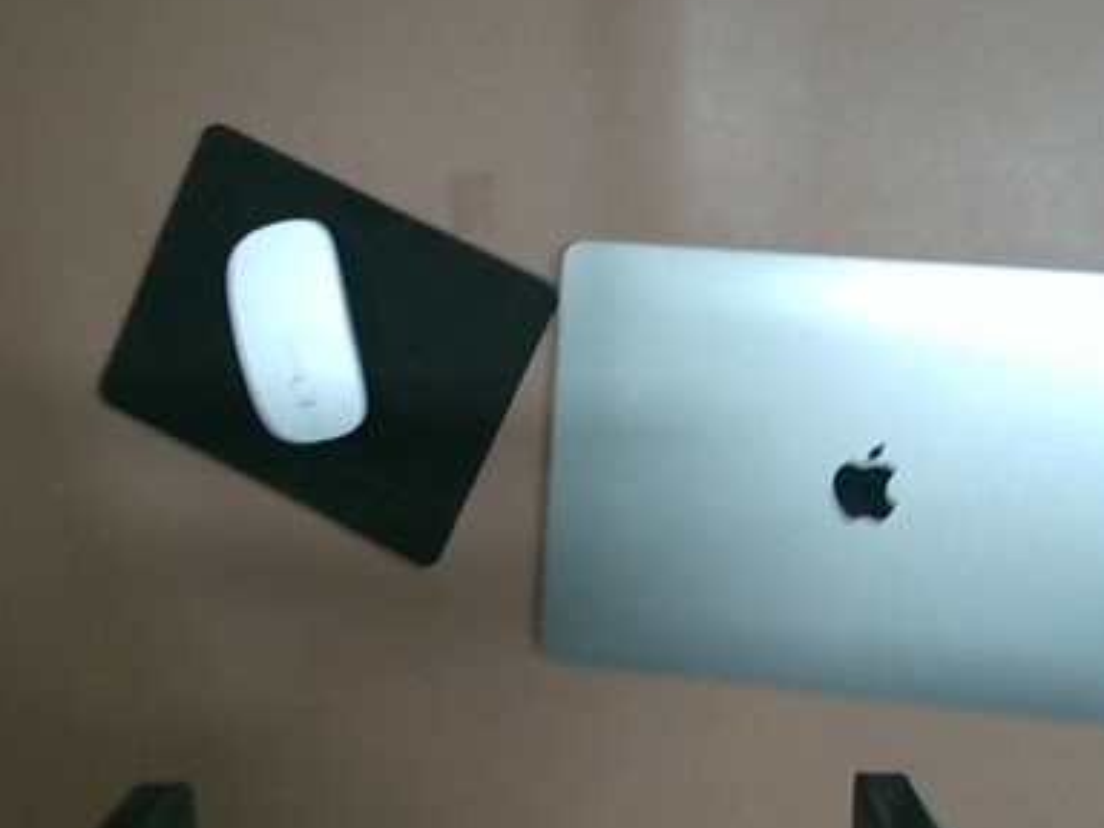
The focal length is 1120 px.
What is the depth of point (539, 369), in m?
0.558
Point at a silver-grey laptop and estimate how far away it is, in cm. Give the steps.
Location: (852, 475)
Edge pixels: (863, 693), (891, 263)
Size in pixels = √((891 - 863)² + (693 - 263)²) = 431 px
Physical size ≈ 20.9 cm
Depth = focal length · physical size / size in pixels = 1120 · 20.9 / 431 = 54.3 cm
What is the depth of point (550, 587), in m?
0.563
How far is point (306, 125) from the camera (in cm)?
56.5
